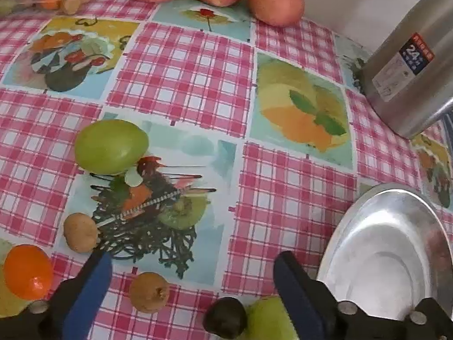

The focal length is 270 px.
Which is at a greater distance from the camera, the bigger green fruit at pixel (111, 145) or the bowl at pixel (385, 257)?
the bowl

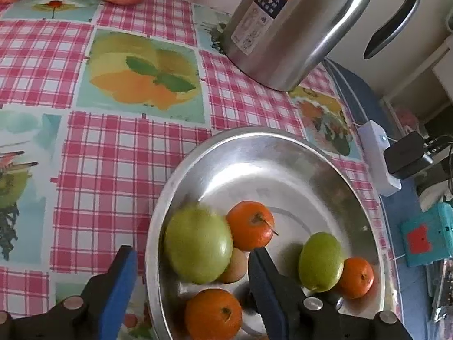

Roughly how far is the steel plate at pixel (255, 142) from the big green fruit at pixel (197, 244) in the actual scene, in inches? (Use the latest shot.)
4.3 inches

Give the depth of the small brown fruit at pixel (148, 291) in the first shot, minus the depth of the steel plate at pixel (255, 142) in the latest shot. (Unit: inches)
-2.5 inches

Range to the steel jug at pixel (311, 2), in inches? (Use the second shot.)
8.1 inches

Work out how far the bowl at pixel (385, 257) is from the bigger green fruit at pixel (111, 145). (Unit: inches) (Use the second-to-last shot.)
10.5 inches

